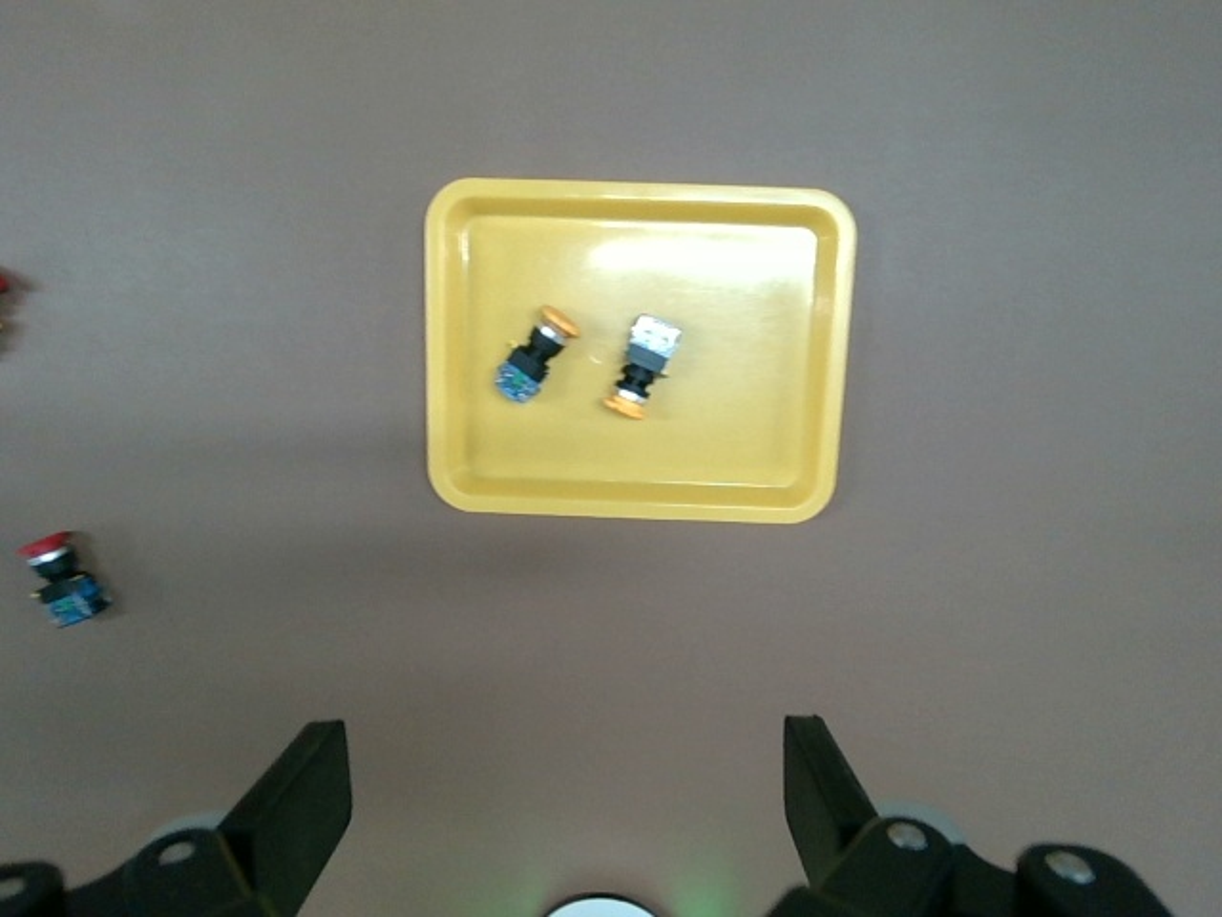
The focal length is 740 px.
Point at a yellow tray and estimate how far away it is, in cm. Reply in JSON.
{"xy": [739, 266], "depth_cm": 59.9}
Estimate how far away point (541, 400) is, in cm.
62.4
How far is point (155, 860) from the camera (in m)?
0.10
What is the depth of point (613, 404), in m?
0.60
